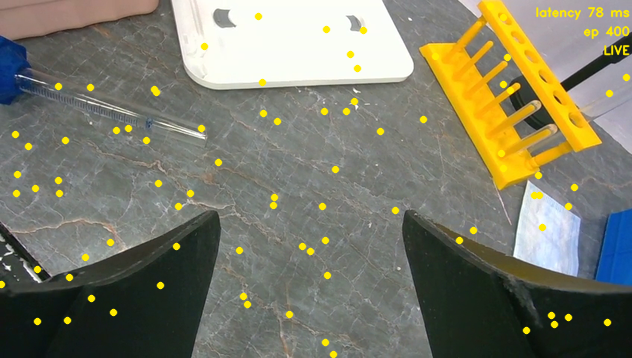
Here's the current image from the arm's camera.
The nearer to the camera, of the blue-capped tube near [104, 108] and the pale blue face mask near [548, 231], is the blue-capped tube.
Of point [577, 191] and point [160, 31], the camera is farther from point [577, 191].
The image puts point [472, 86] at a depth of 46 centimeters.
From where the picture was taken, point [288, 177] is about 33 centimeters away.
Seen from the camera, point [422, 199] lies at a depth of 37 centimeters.
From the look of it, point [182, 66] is 34 centimeters from the camera.
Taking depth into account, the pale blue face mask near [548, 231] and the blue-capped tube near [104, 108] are 52 centimeters apart.
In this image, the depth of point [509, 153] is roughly 41 centimeters.
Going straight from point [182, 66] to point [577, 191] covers 56 centimeters.
